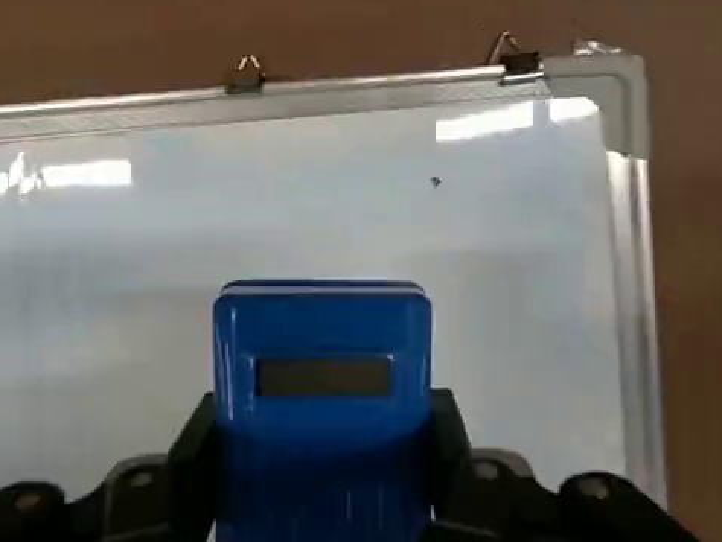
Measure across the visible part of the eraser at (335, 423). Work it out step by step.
True size ~ 4.7 cm
Edges: (217, 423), (430, 423)
Size in the image = 430 - 217 = 213 px
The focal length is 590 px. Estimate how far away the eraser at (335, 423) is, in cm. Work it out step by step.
Distance = focal length * true size / size in the image = 590 * 4.7 / 213 = 13.0 cm
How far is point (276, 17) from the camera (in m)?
0.265
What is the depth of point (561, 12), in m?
0.268
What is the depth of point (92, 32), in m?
0.264
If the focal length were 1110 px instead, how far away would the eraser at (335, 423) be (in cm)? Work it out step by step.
Distance = focal length * true size / size in the image = 1110 * 4.7 / 213 = 24.5 cm
